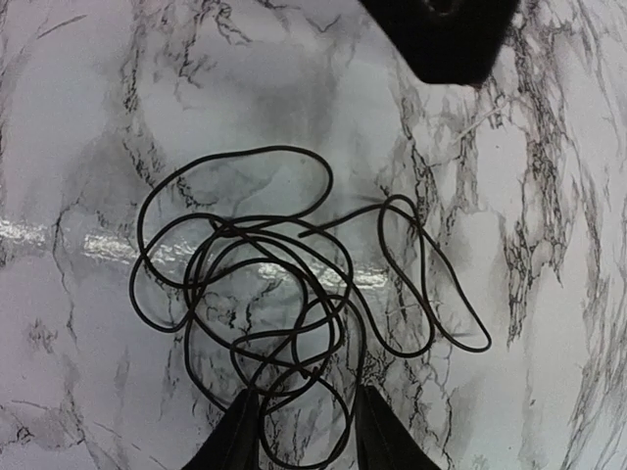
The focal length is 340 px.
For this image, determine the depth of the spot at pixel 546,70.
The camera is 17.5 centimeters from the spot at pixel 546,70.

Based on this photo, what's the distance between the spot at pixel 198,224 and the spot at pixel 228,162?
I get 2.8 centimeters.

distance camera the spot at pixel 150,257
Close to 12.5 centimeters.

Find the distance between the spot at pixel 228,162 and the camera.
Around 13.2 centimeters.

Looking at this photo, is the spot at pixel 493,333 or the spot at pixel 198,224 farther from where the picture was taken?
The spot at pixel 493,333 is deeper.

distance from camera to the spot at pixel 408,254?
It's about 14.7 centimeters away.

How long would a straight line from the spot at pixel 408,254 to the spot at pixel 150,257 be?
Approximately 11.0 centimeters.

